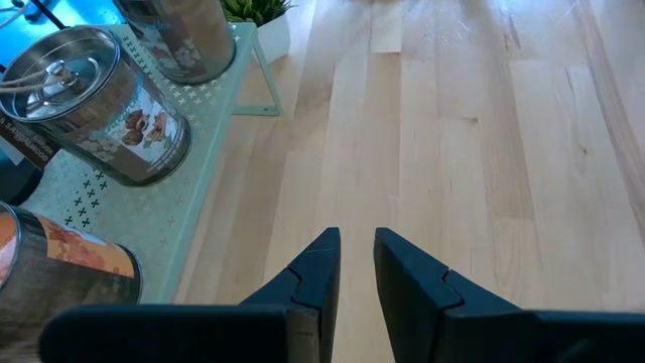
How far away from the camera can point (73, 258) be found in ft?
0.57

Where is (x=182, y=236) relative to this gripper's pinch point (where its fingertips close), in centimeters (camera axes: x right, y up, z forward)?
(-11.4, -1.8, 12.8)

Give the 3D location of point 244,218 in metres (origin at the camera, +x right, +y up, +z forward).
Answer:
(-0.096, -0.040, 0.388)

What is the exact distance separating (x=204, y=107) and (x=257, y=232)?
0.509 feet

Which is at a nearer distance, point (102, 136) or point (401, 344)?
point (401, 344)

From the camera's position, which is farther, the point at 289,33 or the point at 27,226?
the point at 289,33

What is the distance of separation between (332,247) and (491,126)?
381mm

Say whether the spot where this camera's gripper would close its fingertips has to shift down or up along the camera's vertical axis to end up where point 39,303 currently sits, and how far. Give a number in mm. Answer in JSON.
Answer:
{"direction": "down", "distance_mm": 37}

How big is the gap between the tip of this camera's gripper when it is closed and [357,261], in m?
0.25

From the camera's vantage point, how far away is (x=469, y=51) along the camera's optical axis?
45.5cm

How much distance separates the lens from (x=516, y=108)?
0.40m

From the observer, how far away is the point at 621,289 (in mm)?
303

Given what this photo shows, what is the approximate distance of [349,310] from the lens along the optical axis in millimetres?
328

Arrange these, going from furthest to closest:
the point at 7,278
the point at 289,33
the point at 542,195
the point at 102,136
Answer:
the point at 289,33, the point at 542,195, the point at 102,136, the point at 7,278

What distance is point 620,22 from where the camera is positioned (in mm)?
442

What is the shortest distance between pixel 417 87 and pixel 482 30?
141 millimetres

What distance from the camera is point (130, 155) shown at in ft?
0.74

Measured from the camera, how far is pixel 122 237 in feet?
0.80

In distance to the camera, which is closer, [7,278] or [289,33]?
[7,278]

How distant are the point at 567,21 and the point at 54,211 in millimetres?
646

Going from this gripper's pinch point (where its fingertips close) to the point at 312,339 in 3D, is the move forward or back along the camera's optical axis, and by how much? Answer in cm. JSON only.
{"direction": "back", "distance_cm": 5.9}

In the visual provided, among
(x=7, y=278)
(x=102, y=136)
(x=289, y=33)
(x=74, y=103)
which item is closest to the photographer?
(x=7, y=278)

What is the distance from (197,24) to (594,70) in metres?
0.47

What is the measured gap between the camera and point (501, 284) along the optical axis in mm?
319

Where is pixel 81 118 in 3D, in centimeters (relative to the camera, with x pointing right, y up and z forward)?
(-14.3, 3.9, 18.9)

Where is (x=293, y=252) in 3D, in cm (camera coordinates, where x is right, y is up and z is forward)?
(-3.5, -7.5, 36.2)

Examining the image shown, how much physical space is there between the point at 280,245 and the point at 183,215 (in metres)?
0.14
